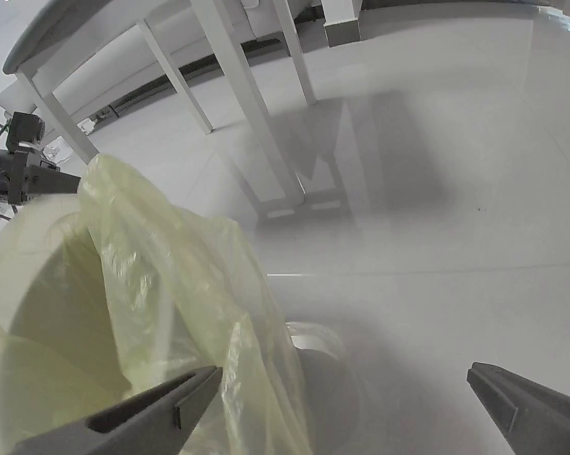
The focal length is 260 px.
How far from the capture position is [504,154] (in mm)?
362

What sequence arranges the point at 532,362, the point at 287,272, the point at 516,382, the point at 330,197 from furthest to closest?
the point at 330,197
the point at 287,272
the point at 532,362
the point at 516,382

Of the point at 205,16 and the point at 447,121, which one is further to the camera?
the point at 447,121

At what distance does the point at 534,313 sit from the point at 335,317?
9.79 inches

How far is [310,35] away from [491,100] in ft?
3.607

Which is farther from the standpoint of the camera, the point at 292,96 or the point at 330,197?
the point at 292,96

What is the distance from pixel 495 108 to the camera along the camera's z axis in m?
0.442

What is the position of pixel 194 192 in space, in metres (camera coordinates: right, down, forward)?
(-0.215, -0.081, 0.629)

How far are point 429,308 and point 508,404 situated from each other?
255mm

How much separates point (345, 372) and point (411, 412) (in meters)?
0.087

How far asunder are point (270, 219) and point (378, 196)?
19.1 cm

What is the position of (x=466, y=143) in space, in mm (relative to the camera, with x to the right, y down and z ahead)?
(332, -165, 413)

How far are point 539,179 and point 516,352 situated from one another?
296mm

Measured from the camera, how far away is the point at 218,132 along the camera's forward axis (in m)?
0.786

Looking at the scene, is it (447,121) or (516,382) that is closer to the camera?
(516,382)

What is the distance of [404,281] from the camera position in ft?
1.024

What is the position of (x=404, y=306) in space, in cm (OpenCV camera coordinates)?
(14.3, 9.7, 29.3)

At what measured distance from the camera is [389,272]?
32.8 cm

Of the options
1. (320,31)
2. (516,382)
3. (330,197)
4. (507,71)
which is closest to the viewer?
(516,382)

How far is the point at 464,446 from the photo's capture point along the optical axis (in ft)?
0.577

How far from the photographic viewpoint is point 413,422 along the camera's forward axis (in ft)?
0.699

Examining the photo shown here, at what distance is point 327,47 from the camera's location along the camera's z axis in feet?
3.268

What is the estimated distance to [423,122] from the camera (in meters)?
0.488
